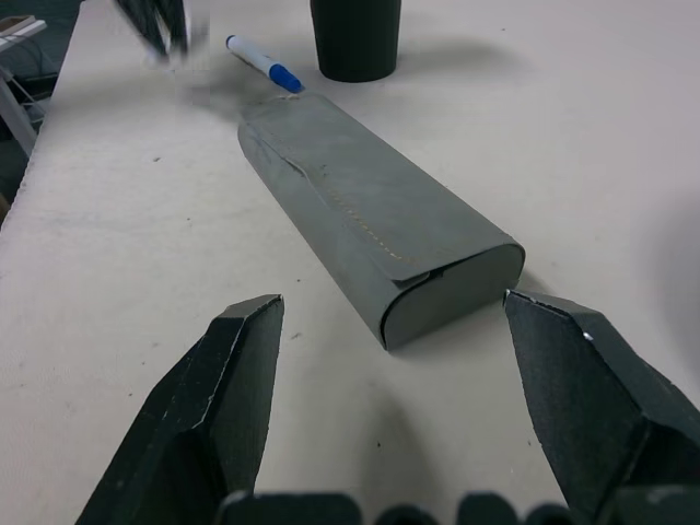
As for the spot at column 345, row 408 and the spot at column 173, row 321, the farther away is the spot at column 173, row 321.
Measured from the camera, the spot at column 146, row 149 is 260 mm away.
From the lens, the spot at column 438, row 299 is about 143 mm away.
The real-world distance between the spot at column 216, row 123 and the spot at column 475, row 325 is approximately 211 mm.
The spot at column 438, row 299 lies at a distance from the spot at column 345, row 408 of about 46 mm.
The camera depth at the spot at column 475, row 325 is 157 mm.
The spot at column 426, row 326 lies at roughly 151 mm from the camera.
Straight-line distance, the spot at column 146, row 149 to the spot at column 426, row 326: 205 mm.
